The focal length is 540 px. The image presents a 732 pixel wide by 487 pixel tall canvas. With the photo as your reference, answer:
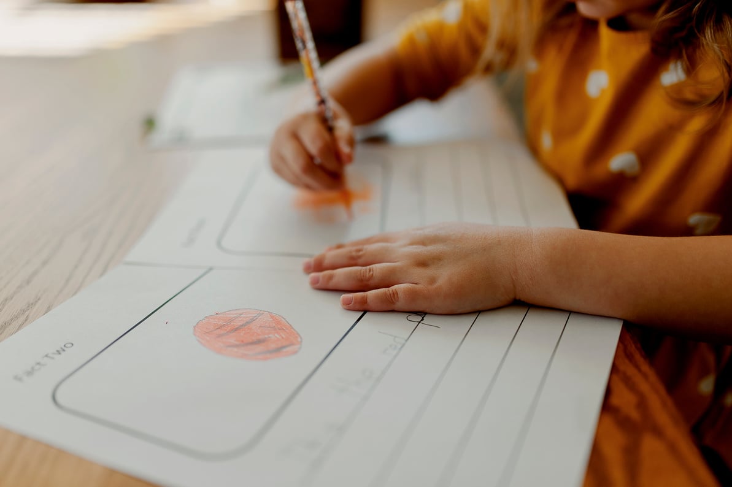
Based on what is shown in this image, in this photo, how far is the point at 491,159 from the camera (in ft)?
2.10

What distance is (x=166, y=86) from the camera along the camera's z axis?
0.84m

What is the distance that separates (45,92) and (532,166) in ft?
2.32

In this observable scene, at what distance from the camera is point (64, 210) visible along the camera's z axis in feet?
1.76

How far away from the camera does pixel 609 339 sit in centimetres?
36

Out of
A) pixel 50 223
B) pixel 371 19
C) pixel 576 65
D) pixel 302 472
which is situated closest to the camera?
pixel 302 472

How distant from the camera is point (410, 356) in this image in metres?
0.34

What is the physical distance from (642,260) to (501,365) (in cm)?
14

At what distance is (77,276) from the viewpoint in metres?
0.44

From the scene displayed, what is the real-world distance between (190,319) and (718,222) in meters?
0.50

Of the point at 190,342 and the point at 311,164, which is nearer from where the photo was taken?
the point at 190,342

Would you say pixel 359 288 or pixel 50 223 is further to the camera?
pixel 50 223

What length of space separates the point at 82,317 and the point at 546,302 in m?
0.33

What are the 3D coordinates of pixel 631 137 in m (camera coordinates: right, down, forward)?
(0.27, -0.11, 0.56)

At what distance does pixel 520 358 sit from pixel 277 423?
0.50 ft

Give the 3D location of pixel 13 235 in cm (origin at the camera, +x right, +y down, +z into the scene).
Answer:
(-32, -1, 50)

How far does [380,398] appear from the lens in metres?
0.31

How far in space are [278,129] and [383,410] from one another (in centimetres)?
37

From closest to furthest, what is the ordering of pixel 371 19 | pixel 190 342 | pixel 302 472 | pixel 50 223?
pixel 302 472 → pixel 190 342 → pixel 50 223 → pixel 371 19

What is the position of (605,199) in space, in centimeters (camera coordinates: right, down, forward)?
(26, -5, 59)

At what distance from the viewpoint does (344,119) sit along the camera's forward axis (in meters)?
0.59

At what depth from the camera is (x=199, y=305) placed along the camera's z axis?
392 millimetres

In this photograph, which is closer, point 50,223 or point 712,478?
point 712,478
